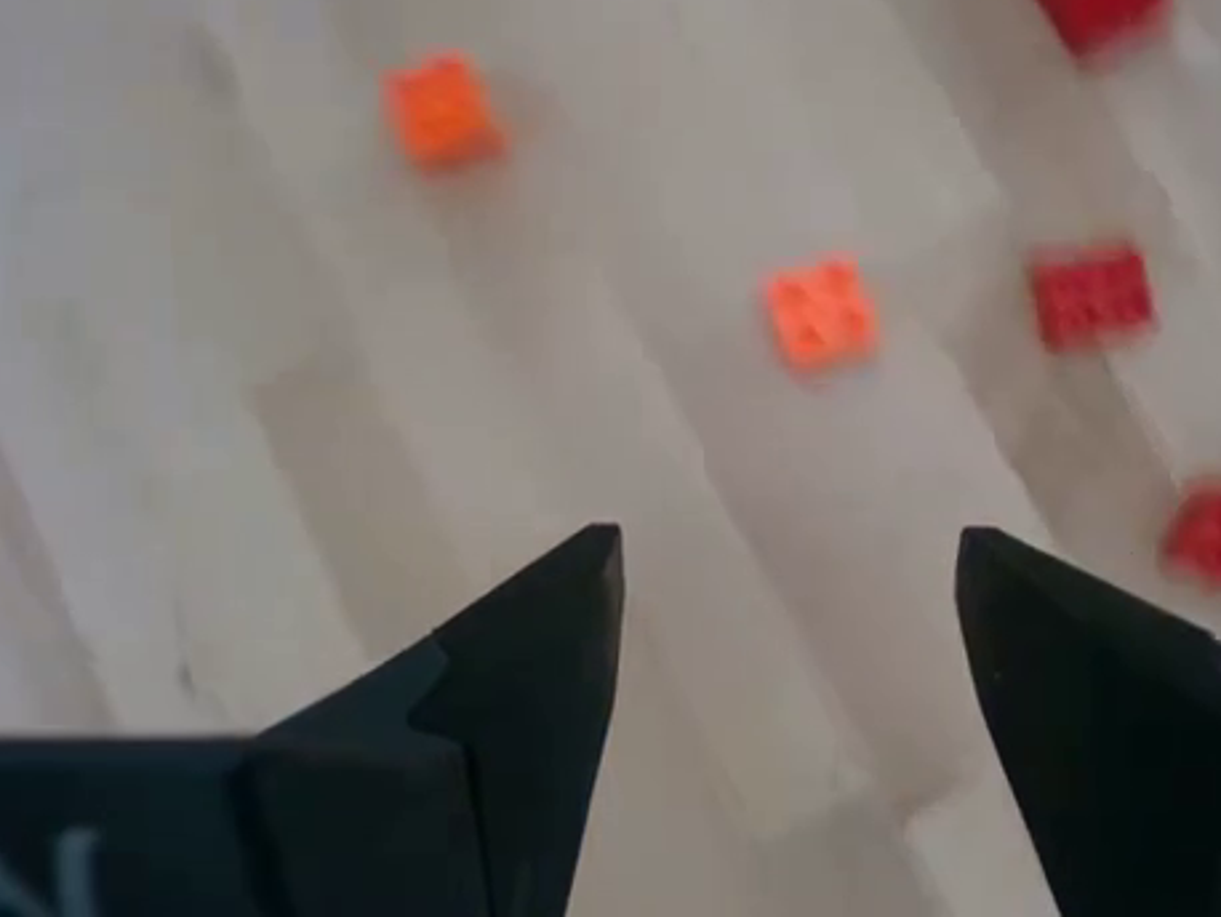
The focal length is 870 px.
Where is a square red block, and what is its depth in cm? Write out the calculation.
Position in the image: (1091, 289)
Edges: (1034, 305), (1151, 288)
Span in the image = sqrt((1151 - 1034)^2 + (305 - 288)^2) = 118 px
Real span: about 4.3 cm
Depth = focal length * real span / span in the image = 870 * 4.3 / 118 = 31.7 cm
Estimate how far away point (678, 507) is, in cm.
31.0
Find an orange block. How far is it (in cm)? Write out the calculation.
Position in the image: (819, 302)
Edges: (811, 266), (835, 362)
Span in the image = sqrt((835 - 811)^2 + (362 - 266)^2) = 99 px
Real span: about 3.4 cm
Depth = focal length * real span / span in the image = 870 * 3.4 / 99 = 29.9 cm
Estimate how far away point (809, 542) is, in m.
0.31
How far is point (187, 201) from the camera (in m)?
0.33
